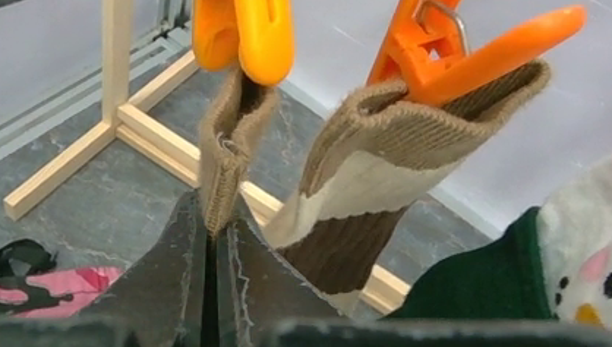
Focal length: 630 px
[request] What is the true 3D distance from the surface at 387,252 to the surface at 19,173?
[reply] Roughly 348mm
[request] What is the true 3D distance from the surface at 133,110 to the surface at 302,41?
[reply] Roughly 213mm
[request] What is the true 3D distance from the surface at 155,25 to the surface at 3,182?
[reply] Roughly 303mm
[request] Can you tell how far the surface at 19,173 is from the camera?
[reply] Roughly 557mm
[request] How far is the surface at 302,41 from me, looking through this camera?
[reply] Roughly 699mm
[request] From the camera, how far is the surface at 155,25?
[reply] Roughly 763mm
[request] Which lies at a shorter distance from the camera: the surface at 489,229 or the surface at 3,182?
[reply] The surface at 3,182
